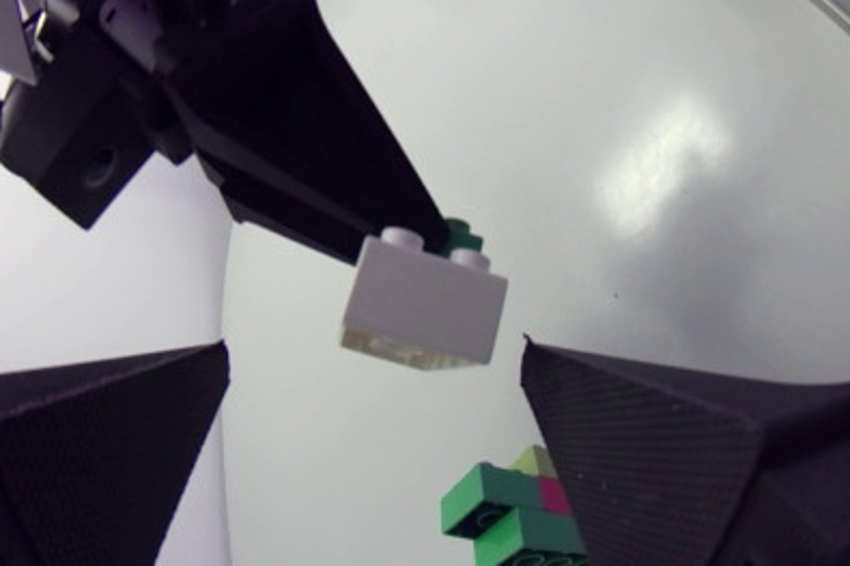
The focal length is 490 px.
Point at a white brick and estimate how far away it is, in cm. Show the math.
Pixel: (427, 304)
Edges: (353, 283), (498, 324)
Size in the image = √((498 - 353)² + (324 - 283)²) = 151 px
True size ≈ 3.0 cm
Depth = focal length · true size / size in the image = 490 · 3.0 / 151 = 9.7 cm
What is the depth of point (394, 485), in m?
0.318
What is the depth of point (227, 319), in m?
0.808
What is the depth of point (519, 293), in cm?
26.5
